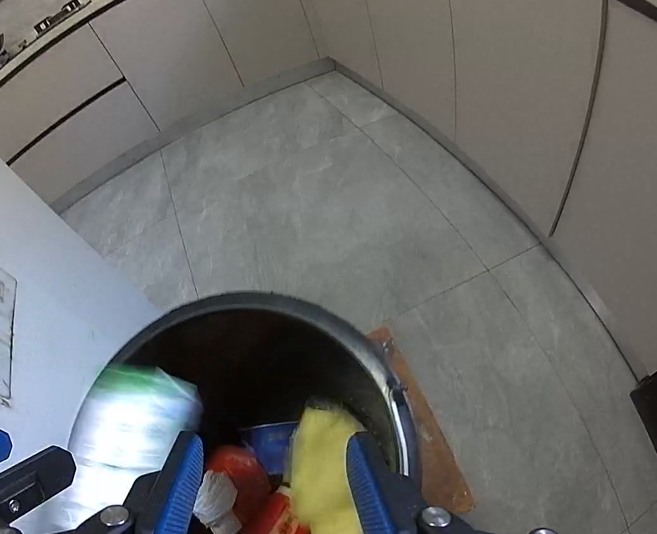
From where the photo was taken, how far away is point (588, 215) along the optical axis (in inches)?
29.40

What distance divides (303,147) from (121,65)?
852mm

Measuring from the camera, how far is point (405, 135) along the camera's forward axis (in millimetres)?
1375

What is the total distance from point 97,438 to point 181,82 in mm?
1672

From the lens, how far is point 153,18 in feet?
4.005

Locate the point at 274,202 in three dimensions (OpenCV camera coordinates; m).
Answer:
(-0.176, -0.219, 1.290)

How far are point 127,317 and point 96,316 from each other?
13.0cm

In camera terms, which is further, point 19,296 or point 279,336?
point 19,296

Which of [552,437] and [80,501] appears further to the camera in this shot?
[552,437]

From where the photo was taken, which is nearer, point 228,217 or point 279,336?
point 279,336

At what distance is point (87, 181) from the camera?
1.594m

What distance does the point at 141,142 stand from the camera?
5.298 feet

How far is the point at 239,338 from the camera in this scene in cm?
27.8

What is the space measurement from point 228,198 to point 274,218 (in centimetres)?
22.7

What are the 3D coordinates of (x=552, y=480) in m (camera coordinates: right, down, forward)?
(0.528, 0.437, 0.670)

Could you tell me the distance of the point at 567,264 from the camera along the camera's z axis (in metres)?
0.911

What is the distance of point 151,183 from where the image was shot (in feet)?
5.027
